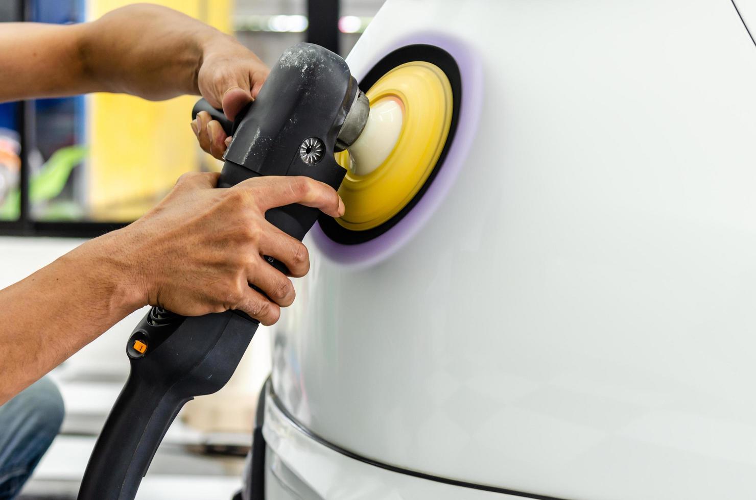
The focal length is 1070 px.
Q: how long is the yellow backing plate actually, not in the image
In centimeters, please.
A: 14.5 cm.
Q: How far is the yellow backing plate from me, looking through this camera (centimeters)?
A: 85.1 cm.
